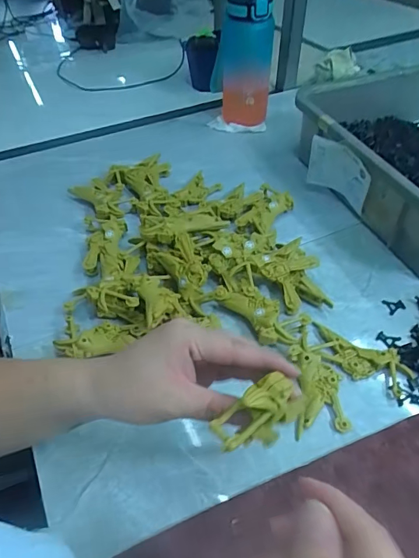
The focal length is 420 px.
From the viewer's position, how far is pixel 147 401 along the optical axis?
26.8cm

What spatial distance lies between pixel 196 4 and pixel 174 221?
931 mm

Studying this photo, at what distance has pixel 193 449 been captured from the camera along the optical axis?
1.194 feet

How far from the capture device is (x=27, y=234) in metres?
0.588

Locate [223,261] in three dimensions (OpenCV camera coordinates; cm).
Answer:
(1.6, -2.0, 49.5)

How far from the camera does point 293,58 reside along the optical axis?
85.4cm

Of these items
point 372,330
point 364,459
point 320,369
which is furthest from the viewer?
point 372,330

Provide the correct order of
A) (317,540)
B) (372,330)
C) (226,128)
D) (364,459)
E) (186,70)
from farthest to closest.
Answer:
1. (186,70)
2. (226,128)
3. (372,330)
4. (364,459)
5. (317,540)

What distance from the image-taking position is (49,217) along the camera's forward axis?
23.95 inches

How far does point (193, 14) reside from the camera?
122.3cm

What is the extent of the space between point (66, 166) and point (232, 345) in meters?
0.557

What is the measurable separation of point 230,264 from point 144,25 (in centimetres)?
89.6

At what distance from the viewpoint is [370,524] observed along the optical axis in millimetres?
180

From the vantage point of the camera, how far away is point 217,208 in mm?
571

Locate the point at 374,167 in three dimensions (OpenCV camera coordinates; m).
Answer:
(0.195, -0.132, 0.512)

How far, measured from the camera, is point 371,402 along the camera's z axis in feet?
1.282

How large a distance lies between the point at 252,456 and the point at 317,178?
395mm

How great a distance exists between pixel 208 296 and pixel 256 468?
7.05 inches

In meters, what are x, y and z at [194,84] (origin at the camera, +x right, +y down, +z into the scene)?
(-0.032, -0.404, 0.895)

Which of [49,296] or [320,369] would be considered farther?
[49,296]

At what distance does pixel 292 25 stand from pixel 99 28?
590 millimetres

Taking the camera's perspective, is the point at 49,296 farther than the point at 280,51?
No
